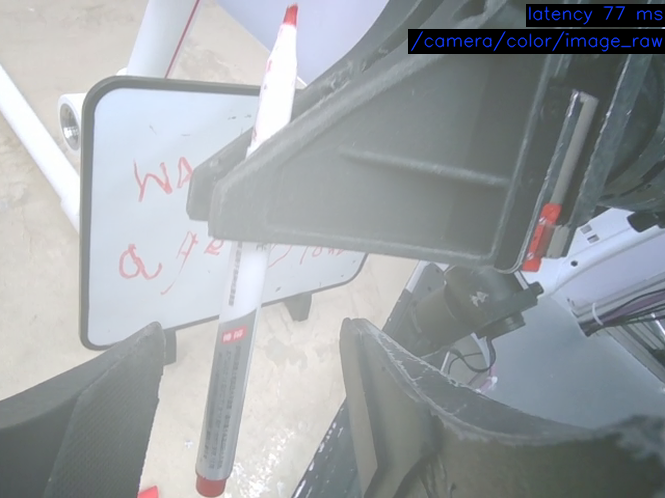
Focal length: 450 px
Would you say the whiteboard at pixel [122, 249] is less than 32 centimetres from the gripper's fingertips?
Yes

